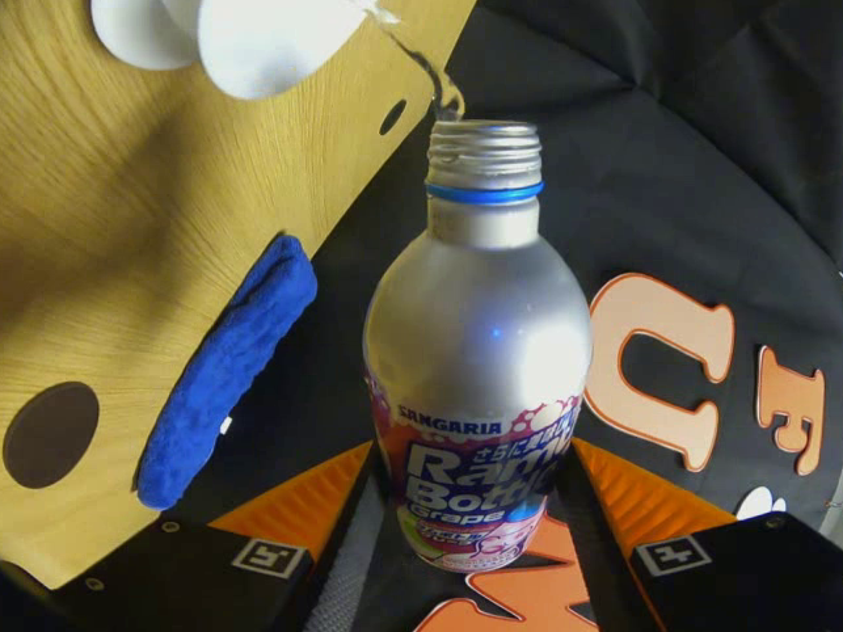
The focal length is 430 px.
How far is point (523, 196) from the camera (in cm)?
9.2
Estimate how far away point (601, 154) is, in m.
0.579
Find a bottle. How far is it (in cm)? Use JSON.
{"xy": [477, 328], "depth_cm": 9.1}
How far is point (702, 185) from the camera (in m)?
0.572
